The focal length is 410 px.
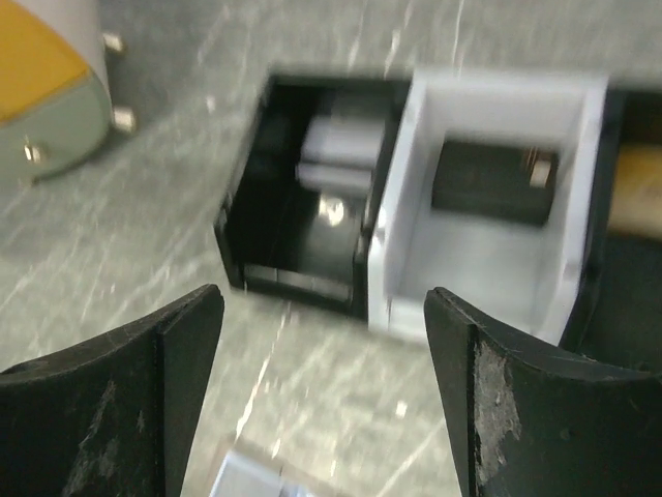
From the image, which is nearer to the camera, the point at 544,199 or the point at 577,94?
the point at 577,94

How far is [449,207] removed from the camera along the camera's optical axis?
1.081 ft

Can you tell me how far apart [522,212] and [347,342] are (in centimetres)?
17.0

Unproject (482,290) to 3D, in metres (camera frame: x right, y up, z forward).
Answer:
(0.110, -0.034, 0.311)

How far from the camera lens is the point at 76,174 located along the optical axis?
0.477 m

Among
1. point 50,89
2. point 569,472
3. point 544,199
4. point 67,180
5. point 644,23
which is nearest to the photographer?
point 569,472

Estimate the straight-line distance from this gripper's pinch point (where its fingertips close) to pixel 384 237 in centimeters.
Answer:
12.0

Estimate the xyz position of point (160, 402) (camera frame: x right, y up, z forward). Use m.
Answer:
(-0.043, -0.038, 0.098)

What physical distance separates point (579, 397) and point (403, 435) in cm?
27.1

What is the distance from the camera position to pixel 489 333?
0.313 feet

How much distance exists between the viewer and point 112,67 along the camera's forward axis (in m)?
0.512

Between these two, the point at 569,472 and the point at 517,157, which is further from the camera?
the point at 517,157

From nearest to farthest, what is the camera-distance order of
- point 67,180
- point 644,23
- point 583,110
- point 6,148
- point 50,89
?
point 583,110 → point 644,23 → point 50,89 → point 6,148 → point 67,180

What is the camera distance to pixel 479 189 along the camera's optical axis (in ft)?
1.044

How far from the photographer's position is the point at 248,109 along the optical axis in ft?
1.404

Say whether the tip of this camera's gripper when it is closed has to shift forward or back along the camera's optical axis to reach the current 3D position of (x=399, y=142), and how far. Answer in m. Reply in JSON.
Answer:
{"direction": "forward", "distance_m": 0.130}

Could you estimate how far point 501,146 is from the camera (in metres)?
0.322

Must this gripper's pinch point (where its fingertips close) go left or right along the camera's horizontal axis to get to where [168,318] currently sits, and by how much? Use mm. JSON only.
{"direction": "left", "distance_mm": 43}

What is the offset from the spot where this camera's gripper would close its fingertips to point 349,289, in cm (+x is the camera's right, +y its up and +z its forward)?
(1.1, -1.5, 14.4)

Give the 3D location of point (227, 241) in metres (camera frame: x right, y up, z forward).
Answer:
(-0.084, 0.003, 0.307)

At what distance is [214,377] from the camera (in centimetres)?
35.4

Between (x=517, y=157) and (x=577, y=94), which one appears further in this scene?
(x=517, y=157)

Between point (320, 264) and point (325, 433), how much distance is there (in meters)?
0.135

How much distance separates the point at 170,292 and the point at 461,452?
346 millimetres

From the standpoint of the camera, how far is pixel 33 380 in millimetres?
63

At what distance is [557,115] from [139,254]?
1.292 feet

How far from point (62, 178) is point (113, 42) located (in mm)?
179
